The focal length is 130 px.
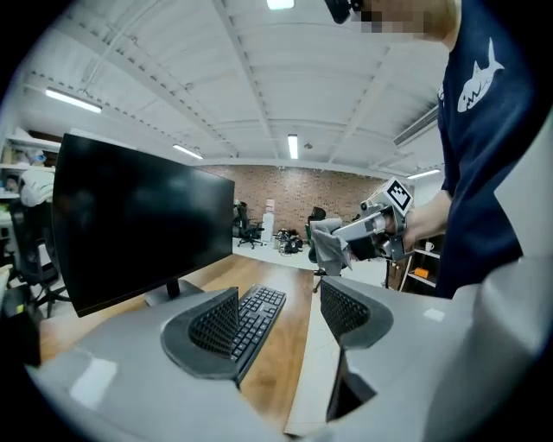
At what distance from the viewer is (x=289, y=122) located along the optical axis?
2.479 meters

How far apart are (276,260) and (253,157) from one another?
3704mm

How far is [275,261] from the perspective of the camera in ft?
8.707

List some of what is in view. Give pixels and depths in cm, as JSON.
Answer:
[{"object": "cloth", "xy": [327, 248], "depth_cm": 23.3}, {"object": "keyboard", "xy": [257, 312], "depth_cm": 35.2}]

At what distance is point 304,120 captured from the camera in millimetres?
2370

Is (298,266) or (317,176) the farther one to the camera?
(317,176)

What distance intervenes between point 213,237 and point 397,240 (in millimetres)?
579

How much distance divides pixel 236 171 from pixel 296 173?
7.288ft

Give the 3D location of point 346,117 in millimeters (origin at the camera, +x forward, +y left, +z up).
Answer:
(2014, -1324, 1954)

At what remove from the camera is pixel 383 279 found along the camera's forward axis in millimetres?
1976

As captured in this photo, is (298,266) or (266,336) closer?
(266,336)

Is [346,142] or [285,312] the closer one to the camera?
[285,312]

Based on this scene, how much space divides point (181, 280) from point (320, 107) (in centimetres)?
294.4

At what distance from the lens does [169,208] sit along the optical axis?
311mm

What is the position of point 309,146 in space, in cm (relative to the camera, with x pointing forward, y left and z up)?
(283.4, -74.6, 169.4)

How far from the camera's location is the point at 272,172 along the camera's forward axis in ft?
14.633

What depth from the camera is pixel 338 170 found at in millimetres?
4145

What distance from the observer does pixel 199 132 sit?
2888 mm
